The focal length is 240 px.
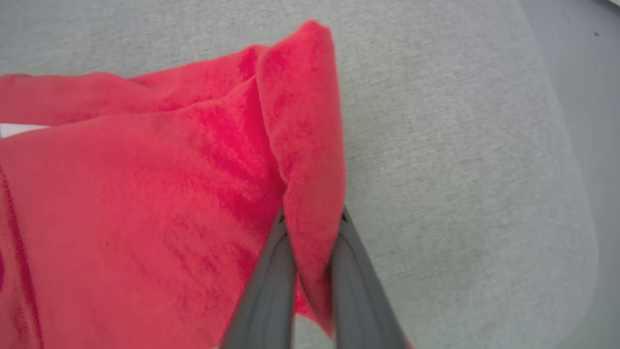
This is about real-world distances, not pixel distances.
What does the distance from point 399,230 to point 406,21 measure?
0.434 feet

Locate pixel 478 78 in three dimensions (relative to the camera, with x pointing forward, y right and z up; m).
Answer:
(0.146, 0.106, 0.058)

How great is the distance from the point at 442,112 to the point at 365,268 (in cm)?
12.2

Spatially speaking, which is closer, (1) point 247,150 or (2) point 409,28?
(1) point 247,150

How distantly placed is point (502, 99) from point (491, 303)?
12.5 cm

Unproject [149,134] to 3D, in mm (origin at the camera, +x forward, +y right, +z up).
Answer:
(129, -88, 21)

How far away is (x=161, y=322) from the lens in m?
0.130

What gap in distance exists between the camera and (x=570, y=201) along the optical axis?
13.8 centimetres

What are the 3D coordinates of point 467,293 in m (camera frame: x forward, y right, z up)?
(0.139, 0.094, -0.073)

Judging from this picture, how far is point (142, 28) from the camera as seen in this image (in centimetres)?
14.8

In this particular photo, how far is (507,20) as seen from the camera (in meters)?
0.147

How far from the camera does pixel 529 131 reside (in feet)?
0.465

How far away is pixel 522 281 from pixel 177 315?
0.669 feet

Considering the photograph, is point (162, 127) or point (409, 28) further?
point (409, 28)

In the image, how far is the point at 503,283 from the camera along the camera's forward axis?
138 mm

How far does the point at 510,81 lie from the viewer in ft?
0.474

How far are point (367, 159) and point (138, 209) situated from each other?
13.8cm

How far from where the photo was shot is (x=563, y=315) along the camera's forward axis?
136 millimetres

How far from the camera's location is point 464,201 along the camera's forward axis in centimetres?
14.2

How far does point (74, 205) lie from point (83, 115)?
0.055 metres
